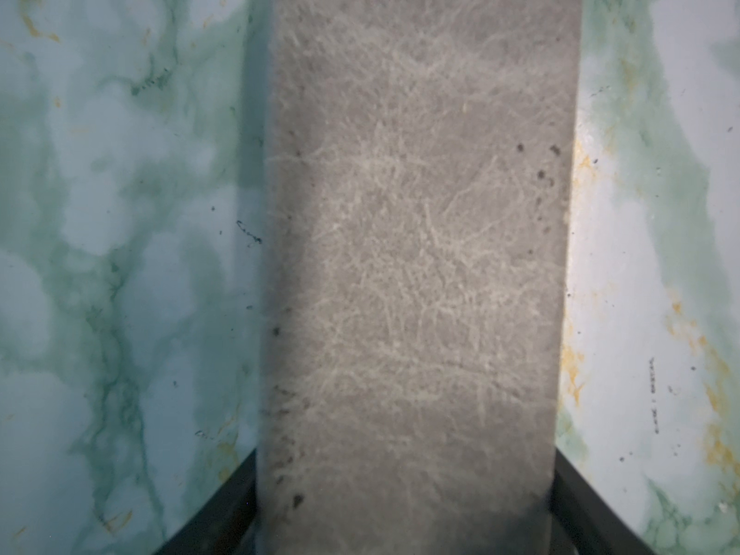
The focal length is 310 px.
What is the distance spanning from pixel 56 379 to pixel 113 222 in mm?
61

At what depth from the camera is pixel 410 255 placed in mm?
60

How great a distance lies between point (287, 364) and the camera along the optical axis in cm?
6.5

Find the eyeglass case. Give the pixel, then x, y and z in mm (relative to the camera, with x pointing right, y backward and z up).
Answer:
(411, 269), at (9, -60, 2)

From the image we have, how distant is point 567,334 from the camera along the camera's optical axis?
113 millimetres

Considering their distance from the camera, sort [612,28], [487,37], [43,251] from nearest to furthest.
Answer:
1. [487,37]
2. [612,28]
3. [43,251]

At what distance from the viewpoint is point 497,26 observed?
0.187ft

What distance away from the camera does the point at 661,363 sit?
11.1 centimetres

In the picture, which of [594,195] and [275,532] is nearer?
[275,532]

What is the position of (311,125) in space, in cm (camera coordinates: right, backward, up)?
(-1.1, -6.0, 2.8)

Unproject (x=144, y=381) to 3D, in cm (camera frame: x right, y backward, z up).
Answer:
(-8.5, -13.0, -3.7)

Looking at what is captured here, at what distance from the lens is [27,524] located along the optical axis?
14.1 cm

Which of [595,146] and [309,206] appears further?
[595,146]

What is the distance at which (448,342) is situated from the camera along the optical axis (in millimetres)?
61

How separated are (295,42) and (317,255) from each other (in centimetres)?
3.9

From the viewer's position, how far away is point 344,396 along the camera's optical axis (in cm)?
6.4

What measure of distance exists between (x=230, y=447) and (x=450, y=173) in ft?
0.420

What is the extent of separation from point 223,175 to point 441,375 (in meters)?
0.104
